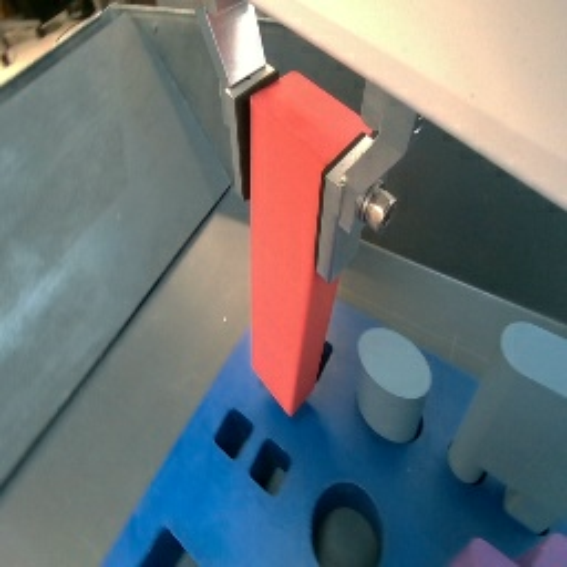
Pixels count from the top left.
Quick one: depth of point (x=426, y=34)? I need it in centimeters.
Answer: Depth: 6.9 centimeters.
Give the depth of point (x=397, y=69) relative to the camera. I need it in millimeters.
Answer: Maybe 75 millimeters.
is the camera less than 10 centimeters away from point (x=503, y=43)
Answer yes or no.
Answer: yes
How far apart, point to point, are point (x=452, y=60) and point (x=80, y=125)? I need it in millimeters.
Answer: ~414 millimeters
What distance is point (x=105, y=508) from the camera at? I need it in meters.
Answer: About 0.285 meters from the camera.
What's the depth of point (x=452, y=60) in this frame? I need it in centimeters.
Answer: Roughly 6.7 centimeters from the viewpoint.
